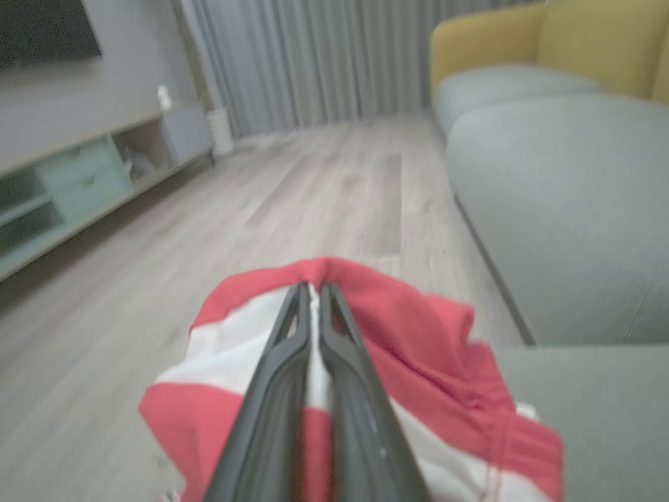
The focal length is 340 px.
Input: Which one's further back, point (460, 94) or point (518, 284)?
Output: Farther: point (460, 94)
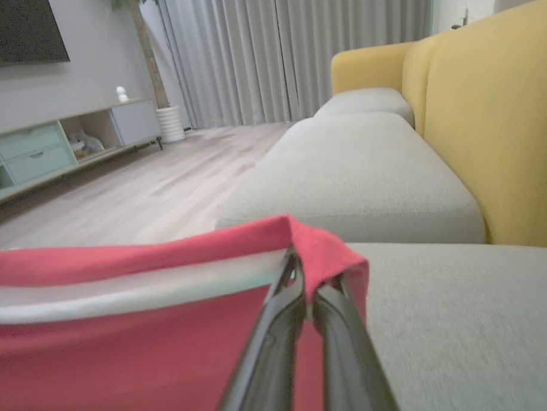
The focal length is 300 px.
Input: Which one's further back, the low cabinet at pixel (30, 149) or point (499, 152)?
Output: Farther: the low cabinet at pixel (30, 149)
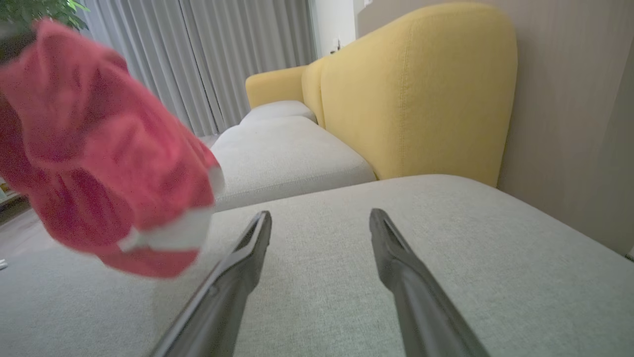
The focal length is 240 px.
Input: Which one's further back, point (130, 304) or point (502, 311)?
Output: Farther: point (130, 304)
